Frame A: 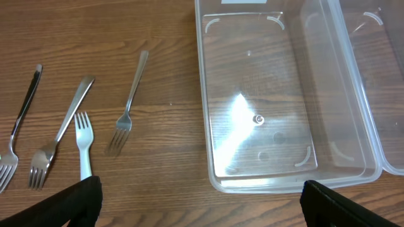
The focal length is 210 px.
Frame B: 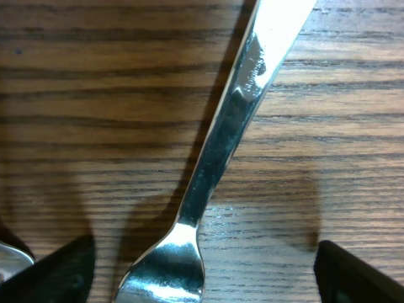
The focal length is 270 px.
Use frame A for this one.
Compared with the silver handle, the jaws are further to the right in the image.
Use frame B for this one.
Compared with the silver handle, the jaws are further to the left in the image.
